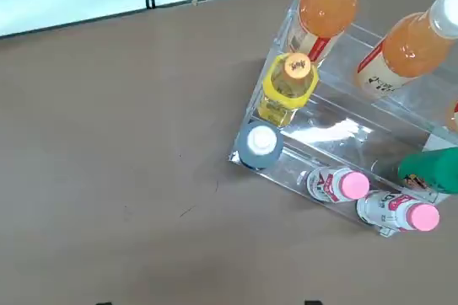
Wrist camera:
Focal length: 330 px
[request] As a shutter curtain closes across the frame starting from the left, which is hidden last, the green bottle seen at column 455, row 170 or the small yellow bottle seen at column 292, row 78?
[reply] the green bottle
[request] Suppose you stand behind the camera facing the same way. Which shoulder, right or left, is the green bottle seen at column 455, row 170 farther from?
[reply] left
